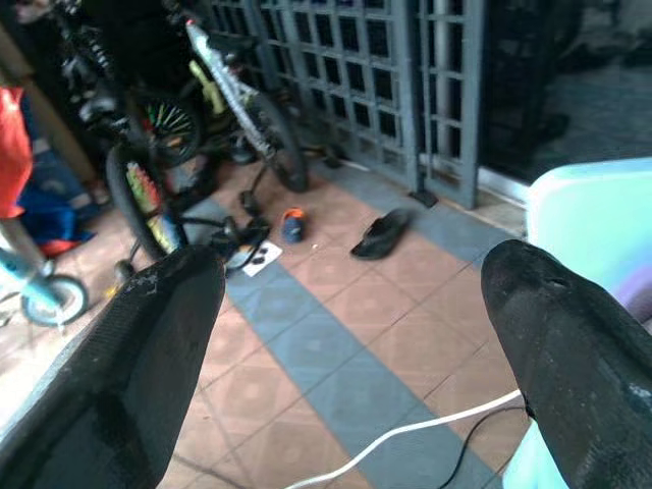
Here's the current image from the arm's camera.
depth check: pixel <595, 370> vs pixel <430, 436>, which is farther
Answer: I think pixel <430, 436>.
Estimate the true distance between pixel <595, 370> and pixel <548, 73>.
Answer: Around 1127mm, point to point.
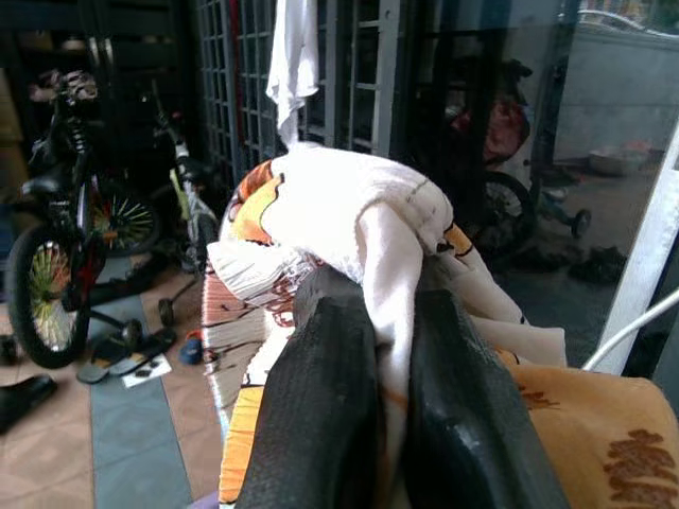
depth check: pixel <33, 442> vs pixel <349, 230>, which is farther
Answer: I think pixel <33, 442>.
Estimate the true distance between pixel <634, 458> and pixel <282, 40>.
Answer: Around 1292mm, point to point.
